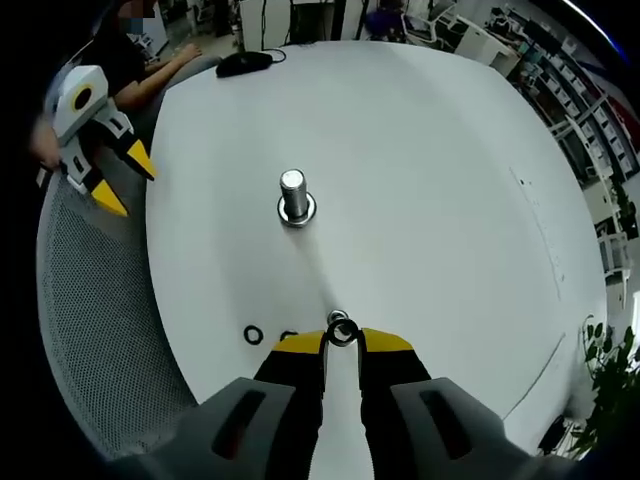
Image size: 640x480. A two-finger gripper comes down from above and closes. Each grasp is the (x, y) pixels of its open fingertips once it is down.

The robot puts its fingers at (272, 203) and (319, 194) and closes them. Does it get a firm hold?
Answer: Yes

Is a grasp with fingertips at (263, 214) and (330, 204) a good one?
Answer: Yes

